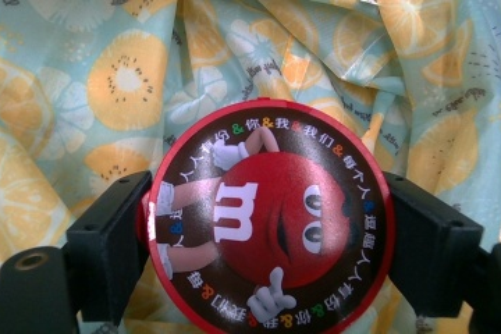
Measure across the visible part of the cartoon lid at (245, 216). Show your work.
True size ≈ 6.3 cm
Endpoints: (149, 216), (391, 216)
Size in pixels = 391 - 149 = 242 px
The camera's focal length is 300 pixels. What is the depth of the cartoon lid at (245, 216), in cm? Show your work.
Distance from the camera = focal length * true size / size in pixels = 300 * 6.3 / 242 = 7.8 cm
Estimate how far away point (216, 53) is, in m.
0.162
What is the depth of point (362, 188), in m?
0.079
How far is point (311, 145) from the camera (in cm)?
7.9
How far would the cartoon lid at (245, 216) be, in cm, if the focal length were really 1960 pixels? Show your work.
Distance from the camera = focal length * true size / size in pixels = 1960 * 6.3 / 242 = 51.0 cm
